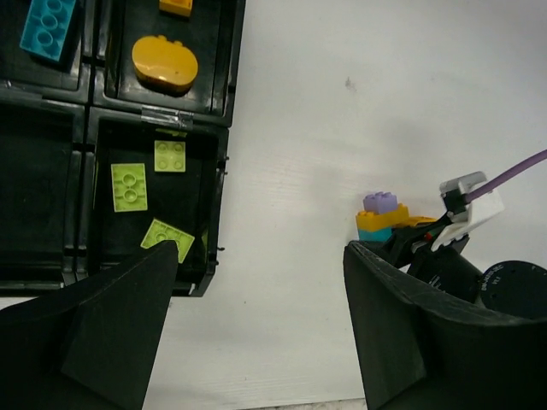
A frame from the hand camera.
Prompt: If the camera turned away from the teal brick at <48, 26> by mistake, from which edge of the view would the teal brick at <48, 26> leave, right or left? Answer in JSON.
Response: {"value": "left"}

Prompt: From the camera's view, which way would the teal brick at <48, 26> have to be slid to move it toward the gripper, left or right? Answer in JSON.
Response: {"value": "right"}

